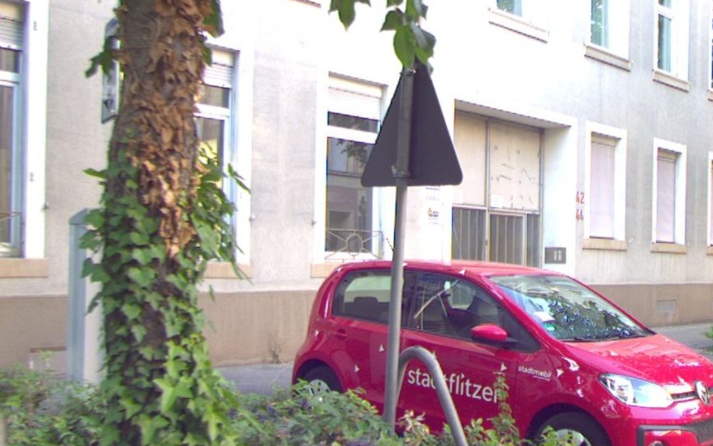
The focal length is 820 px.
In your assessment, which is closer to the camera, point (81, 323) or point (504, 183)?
point (81, 323)

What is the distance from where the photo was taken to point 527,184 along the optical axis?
1464cm

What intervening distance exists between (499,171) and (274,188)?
5.17 m

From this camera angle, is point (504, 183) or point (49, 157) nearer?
point (49, 157)

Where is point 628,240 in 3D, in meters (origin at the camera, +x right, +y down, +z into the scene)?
(5.34, 0.32, 15.60)

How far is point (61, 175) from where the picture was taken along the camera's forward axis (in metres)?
8.72

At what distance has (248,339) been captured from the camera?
10.0 metres

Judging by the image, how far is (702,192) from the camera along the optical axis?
17.7m

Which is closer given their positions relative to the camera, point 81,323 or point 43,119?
point 81,323

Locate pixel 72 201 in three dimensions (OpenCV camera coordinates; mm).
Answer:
(-2875, -200, 8780)

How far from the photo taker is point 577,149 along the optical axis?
575 inches

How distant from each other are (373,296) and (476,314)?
862 millimetres

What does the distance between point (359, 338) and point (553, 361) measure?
1780 mm

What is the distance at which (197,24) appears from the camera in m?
3.06

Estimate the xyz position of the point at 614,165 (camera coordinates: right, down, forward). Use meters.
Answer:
(5.04, -1.08, 15.64)

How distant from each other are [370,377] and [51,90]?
4.53 meters

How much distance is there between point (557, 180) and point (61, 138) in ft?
29.4

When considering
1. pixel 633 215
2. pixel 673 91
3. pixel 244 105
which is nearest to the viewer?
pixel 244 105

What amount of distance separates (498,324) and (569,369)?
0.58 meters

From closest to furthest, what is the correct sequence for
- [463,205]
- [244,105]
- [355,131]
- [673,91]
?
[244,105] → [355,131] → [463,205] → [673,91]

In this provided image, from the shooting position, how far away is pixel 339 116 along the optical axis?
13829 mm

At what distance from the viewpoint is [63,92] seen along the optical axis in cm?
871

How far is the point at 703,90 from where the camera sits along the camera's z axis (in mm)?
17801
